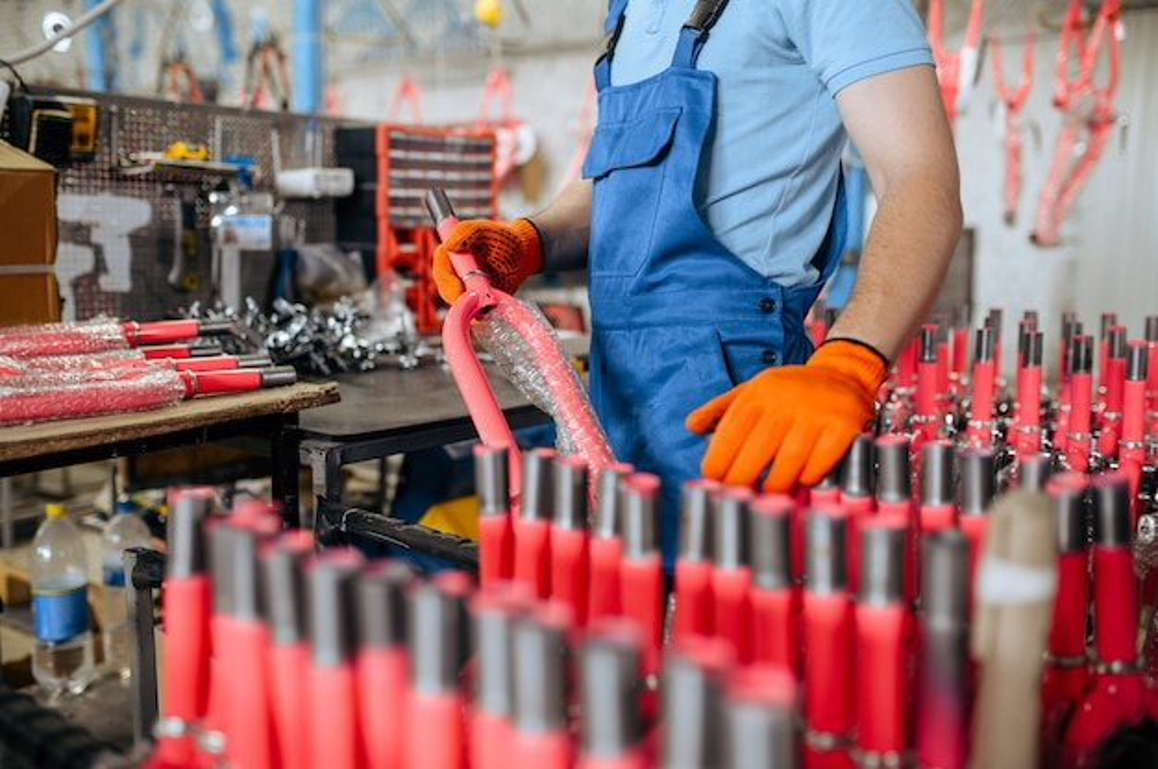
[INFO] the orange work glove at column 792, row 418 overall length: 0.20 m.
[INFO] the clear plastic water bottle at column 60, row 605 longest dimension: 0.35 m.
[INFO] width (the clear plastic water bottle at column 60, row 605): 0.10 m.
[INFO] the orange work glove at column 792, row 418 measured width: 0.11 m.
